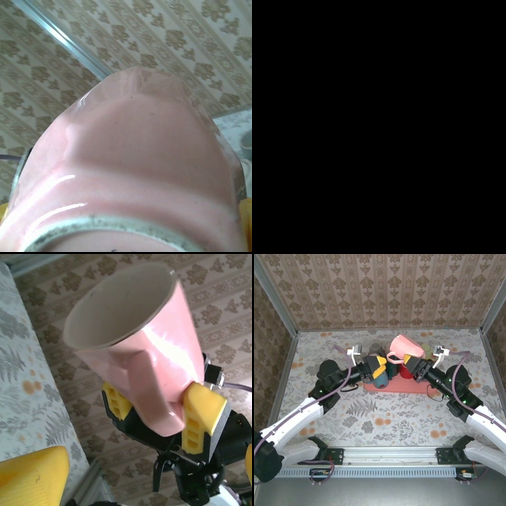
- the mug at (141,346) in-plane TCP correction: Left by 0.3 in / up by 1.5 in
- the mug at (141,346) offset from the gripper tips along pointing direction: 1.6 in
